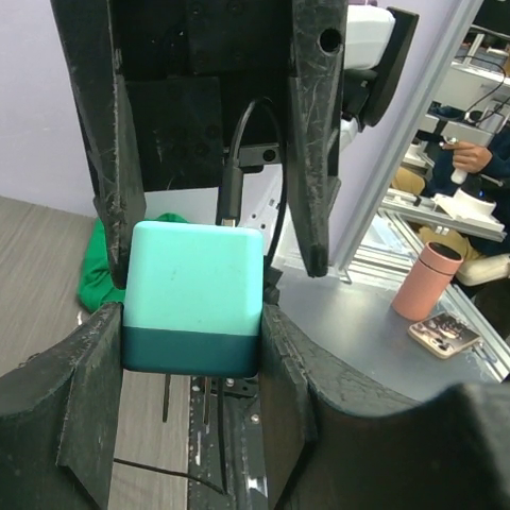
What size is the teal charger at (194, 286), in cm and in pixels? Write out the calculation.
Actual size ~ 4.3 cm
Edge pixels: (187, 374), (199, 225)
Size in the image = sqrt((199 - 187)**2 + (374 - 225)**2) = 149 px
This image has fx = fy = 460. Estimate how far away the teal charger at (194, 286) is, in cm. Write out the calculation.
Distance = focal length * actual size / size in the image = 460 * 4.3 / 149 = 13.3 cm
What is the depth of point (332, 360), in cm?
9.5
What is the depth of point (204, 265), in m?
0.134
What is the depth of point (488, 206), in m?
1.383
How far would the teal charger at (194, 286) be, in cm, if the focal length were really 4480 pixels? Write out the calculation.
Distance = focal length * actual size / size in the image = 4480 * 4.3 / 149 = 129.3 cm
